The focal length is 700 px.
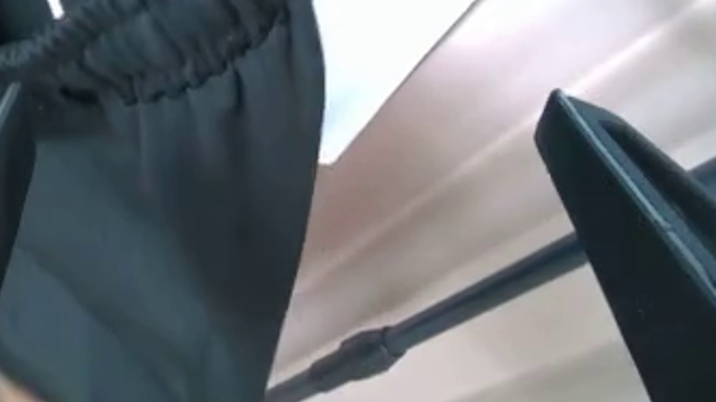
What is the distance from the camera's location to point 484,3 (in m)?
0.655

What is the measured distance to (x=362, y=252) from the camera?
0.848 m

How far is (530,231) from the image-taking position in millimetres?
695

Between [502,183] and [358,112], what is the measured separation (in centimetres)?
17.0

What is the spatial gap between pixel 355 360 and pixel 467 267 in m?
0.235

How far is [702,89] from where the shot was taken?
549 mm

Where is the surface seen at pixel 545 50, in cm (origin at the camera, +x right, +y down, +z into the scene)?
(15.8, -13.1, 62.7)

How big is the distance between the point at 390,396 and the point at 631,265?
0.808 m

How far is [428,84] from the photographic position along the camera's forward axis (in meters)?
0.721

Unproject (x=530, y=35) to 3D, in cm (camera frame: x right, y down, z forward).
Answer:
(14.7, -14.5, 63.0)

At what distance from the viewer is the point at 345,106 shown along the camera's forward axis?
2.468 feet

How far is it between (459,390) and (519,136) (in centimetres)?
31.3

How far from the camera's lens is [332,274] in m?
0.898

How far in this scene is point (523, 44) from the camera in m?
0.639

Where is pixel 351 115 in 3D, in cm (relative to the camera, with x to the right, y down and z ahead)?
(-0.9, -9.4, 75.9)

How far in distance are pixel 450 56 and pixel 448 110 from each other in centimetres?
5.4

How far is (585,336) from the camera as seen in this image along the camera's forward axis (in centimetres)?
68.9
